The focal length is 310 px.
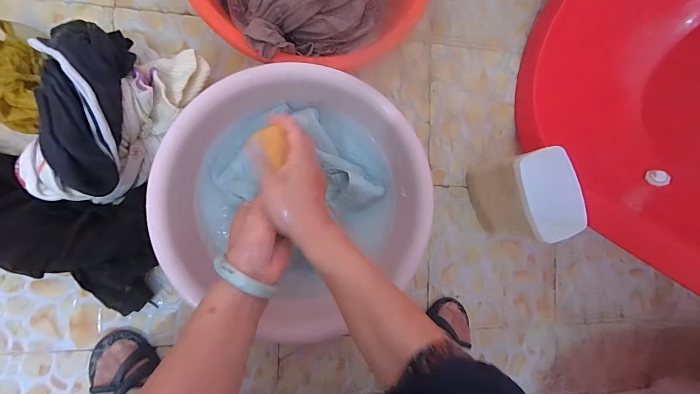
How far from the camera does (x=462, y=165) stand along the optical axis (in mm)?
648

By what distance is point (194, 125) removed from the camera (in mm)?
429

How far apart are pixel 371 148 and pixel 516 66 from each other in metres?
0.404

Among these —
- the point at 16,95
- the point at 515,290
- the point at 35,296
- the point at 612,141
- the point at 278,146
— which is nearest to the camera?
the point at 278,146

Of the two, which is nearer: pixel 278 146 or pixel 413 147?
pixel 278 146

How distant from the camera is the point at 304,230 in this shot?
337 mm

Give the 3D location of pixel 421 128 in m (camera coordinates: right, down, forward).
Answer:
(0.146, -0.140, 0.634)

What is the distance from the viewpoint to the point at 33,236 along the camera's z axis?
440 millimetres

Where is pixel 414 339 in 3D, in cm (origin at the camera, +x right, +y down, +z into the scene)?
(5.9, 13.1, 28.8)

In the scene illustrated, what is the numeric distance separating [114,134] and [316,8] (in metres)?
0.332

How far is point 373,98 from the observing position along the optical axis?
48.1cm

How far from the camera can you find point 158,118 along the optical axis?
49.1 centimetres

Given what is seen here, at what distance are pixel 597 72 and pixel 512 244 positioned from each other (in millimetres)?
512

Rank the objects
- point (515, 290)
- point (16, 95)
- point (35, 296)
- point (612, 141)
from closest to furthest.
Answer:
point (16, 95) < point (35, 296) < point (515, 290) < point (612, 141)

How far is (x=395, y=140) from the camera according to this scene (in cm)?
49.9

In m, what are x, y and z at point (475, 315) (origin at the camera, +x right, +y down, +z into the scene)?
(0.260, 0.246, 0.646)

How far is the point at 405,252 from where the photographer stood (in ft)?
1.616

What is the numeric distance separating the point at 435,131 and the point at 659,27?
1.655 feet

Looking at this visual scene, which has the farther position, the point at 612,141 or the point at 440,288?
the point at 612,141

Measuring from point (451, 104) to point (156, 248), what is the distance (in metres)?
0.589

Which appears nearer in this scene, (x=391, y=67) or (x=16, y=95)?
(x=16, y=95)

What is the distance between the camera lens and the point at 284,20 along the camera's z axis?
46.5 centimetres

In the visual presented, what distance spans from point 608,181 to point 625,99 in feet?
0.620
